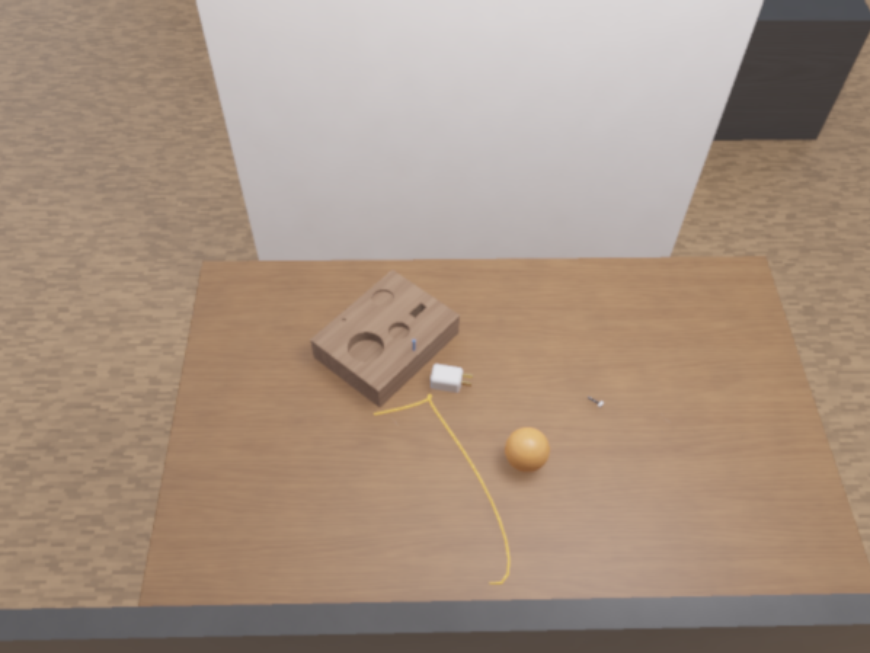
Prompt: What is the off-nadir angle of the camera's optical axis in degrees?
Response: 37

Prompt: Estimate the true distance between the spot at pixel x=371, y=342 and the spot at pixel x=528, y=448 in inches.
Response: 10.8

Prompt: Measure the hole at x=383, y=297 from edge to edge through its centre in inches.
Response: 1.2

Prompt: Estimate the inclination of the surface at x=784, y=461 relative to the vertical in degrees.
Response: 90

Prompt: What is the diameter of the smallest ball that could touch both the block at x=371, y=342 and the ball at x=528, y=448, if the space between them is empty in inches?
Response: 6.6

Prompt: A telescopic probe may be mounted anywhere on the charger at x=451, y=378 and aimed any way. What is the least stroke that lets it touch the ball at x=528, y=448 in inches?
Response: 3.8

